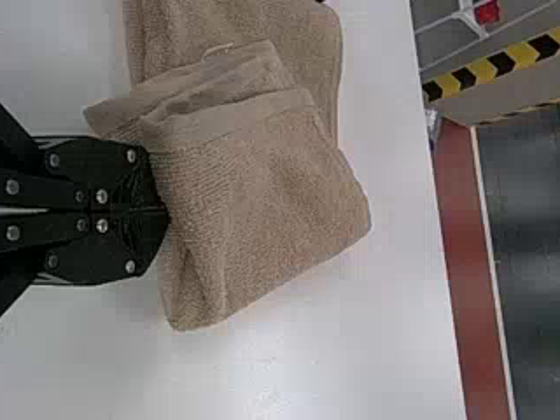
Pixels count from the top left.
point column 450, row 146 camera depth ... 2.59 m.
farther from lens, point column 461, row 254 or point column 504, row 65 ... Point column 461, row 254.
point-to-point distance point column 42, row 116–point column 461, row 254 ... 2.61 m.
point column 247, row 135 depth value ... 0.23 m.
z offset point column 303, row 373 from point column 42, row 116 ... 0.09 m.
point column 459, row 251 camera range ... 2.43 m.
